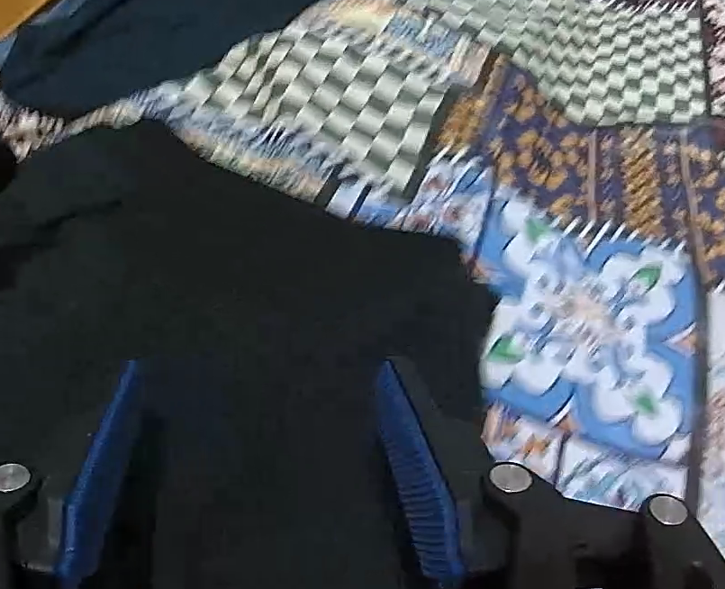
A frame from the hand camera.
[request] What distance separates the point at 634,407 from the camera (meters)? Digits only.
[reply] 0.236
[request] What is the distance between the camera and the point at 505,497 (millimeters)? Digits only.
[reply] 75
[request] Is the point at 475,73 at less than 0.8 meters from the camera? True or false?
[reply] True
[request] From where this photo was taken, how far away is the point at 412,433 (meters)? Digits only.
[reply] 0.089
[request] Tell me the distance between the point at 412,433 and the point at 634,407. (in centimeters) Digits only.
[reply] 19.2
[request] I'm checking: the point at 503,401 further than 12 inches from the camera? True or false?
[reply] False
